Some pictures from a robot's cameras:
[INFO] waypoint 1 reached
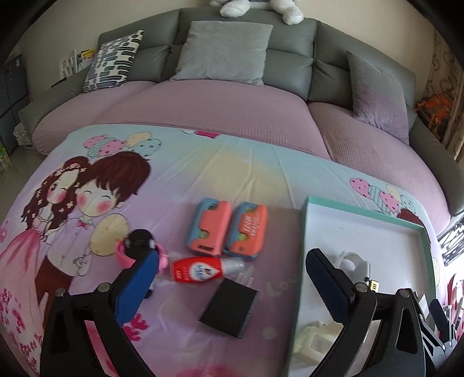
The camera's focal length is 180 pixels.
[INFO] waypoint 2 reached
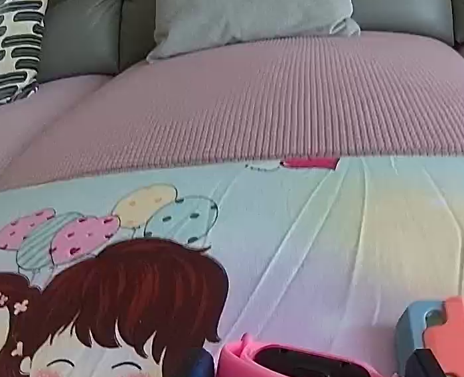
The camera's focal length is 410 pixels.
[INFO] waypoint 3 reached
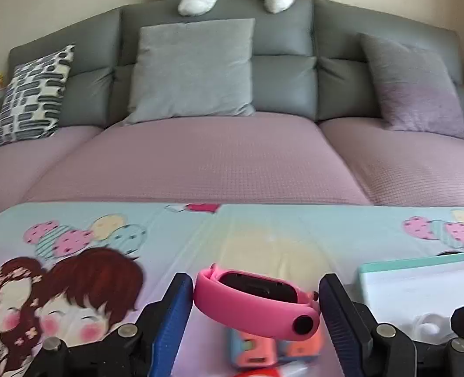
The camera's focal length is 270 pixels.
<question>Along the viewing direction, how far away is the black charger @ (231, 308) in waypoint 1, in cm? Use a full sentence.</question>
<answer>The estimated depth of the black charger @ (231, 308) in waypoint 1 from the camera is 13.8 centimeters.</answer>
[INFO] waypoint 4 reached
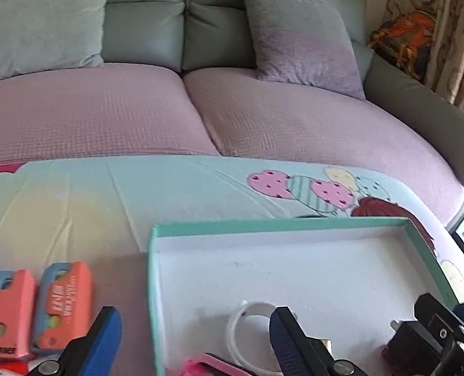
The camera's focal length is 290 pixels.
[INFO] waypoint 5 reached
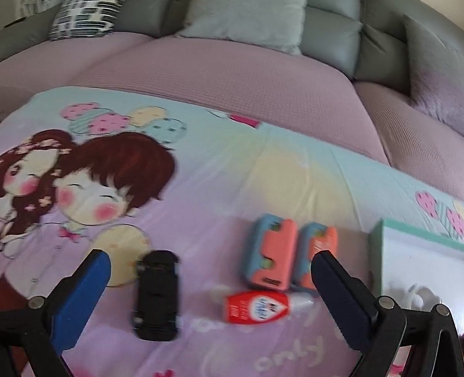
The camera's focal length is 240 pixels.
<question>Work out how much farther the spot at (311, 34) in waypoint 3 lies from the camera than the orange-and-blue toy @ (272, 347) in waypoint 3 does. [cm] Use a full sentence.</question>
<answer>From the viewpoint, the spot at (311, 34) in waypoint 3 is farther than the orange-and-blue toy @ (272, 347) in waypoint 3 by approximately 71.4 centimeters.</answer>
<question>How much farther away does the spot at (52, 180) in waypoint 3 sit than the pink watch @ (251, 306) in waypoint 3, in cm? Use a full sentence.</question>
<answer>Along the depth axis, the spot at (52, 180) in waypoint 3 lies beyond the pink watch @ (251, 306) in waypoint 3 by 43.2 centimeters.</answer>
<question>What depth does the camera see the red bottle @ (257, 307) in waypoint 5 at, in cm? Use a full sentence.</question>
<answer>The red bottle @ (257, 307) in waypoint 5 has a depth from the camera of 16.5 centimeters.</answer>
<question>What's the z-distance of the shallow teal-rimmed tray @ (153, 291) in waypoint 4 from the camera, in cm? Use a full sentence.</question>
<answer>By my estimate, the shallow teal-rimmed tray @ (153, 291) in waypoint 4 is 16.6 centimeters from the camera.</answer>
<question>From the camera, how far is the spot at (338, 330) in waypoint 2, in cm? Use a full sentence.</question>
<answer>Looking through the camera, the spot at (338, 330) in waypoint 2 is about 20.2 centimeters away.</answer>
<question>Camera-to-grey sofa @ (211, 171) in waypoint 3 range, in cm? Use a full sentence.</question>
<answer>The image puts the grey sofa @ (211, 171) in waypoint 3 at a depth of 50.4 centimeters.</answer>
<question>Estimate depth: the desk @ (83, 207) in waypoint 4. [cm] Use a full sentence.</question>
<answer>Seen from the camera, the desk @ (83, 207) in waypoint 4 lies at a depth of 24.7 centimeters.</answer>
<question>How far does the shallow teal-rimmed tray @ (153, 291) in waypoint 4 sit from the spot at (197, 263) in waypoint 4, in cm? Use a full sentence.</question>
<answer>The distance from the spot at (197, 263) in waypoint 4 to the shallow teal-rimmed tray @ (153, 291) in waypoint 4 is 5.9 centimeters.</answer>
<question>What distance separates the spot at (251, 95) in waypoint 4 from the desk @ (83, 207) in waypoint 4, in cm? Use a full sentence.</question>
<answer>Between the spot at (251, 95) in waypoint 4 and the desk @ (83, 207) in waypoint 4, the distance is 46.5 centimeters.</answer>
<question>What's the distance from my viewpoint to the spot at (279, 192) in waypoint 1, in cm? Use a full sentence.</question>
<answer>From where the picture was taken, the spot at (279, 192) in waypoint 1 is about 25.6 centimeters away.</answer>
